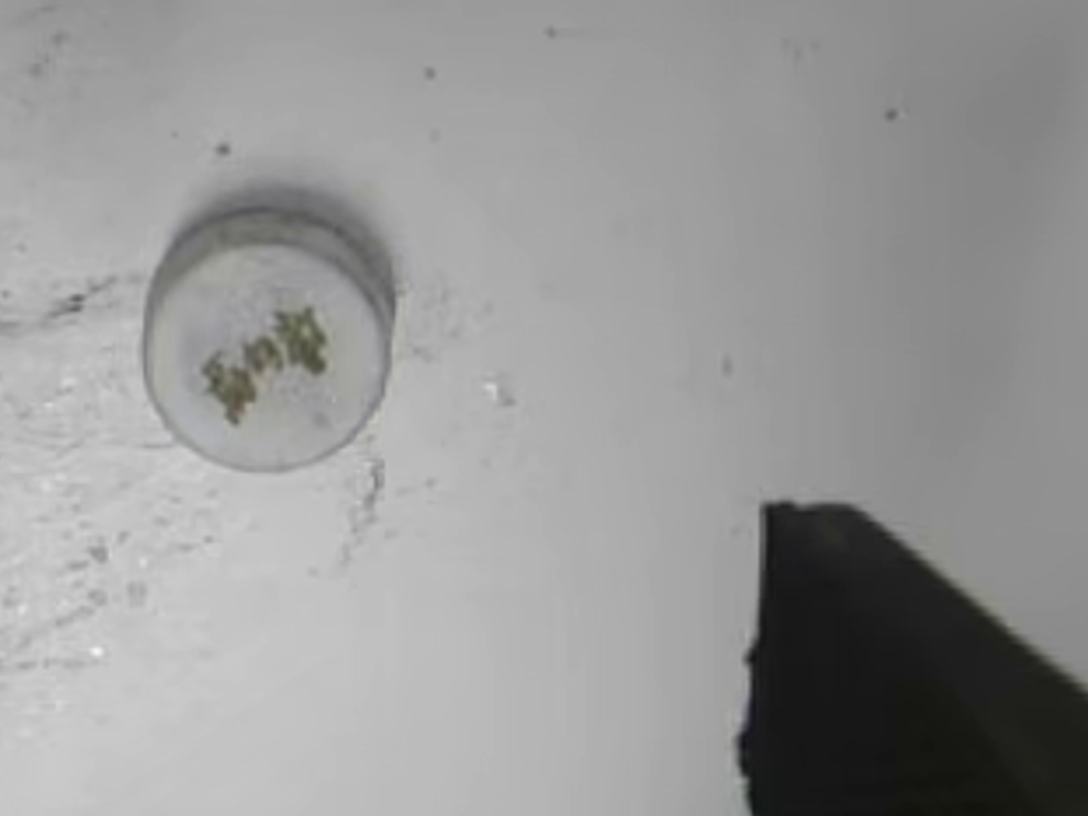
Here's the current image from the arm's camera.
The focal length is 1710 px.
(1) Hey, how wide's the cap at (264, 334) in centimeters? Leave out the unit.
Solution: 2.8
